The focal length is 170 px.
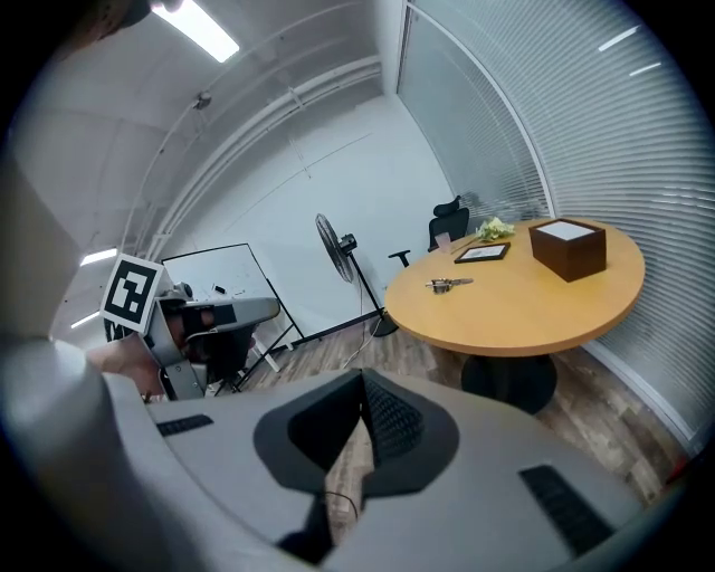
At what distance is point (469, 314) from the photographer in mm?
361

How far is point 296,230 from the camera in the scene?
2125 millimetres

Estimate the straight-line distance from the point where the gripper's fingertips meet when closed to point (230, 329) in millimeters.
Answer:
120

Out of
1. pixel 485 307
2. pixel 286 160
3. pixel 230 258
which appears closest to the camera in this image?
pixel 485 307

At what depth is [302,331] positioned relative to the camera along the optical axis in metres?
2.544

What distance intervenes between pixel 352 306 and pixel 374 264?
26.33 inches

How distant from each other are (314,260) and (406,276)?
1.658 m

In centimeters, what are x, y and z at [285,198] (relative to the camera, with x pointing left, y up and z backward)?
(102.6, 120.8, -201.8)

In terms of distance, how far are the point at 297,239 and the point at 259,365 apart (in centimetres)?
221.7

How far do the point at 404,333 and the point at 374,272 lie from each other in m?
0.881

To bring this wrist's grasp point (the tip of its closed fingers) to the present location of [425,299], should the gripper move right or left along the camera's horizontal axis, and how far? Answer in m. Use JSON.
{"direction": "right", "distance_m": 0.215}

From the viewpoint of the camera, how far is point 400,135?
61.31 inches

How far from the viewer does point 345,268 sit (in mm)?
1699

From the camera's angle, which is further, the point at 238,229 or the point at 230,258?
the point at 238,229

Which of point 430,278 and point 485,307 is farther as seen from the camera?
point 430,278

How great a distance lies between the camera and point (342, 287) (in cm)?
226.9

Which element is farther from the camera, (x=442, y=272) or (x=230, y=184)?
(x=230, y=184)

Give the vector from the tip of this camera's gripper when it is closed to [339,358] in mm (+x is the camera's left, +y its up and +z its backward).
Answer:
(241, -743, -1695)

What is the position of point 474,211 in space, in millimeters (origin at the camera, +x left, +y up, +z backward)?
(-1089, 729, -1366)

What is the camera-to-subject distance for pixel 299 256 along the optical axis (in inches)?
87.25

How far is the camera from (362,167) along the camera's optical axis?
5.873ft

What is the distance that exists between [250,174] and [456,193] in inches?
108.57

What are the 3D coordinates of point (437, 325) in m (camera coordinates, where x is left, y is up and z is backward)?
(-0.187, -0.094, -0.388)

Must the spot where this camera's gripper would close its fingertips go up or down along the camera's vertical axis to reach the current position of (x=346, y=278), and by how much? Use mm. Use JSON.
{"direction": "up", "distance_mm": 141}

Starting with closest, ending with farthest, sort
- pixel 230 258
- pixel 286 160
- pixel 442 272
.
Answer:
pixel 442 272 < pixel 230 258 < pixel 286 160

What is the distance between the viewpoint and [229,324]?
132 millimetres

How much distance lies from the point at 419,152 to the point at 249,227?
2509mm
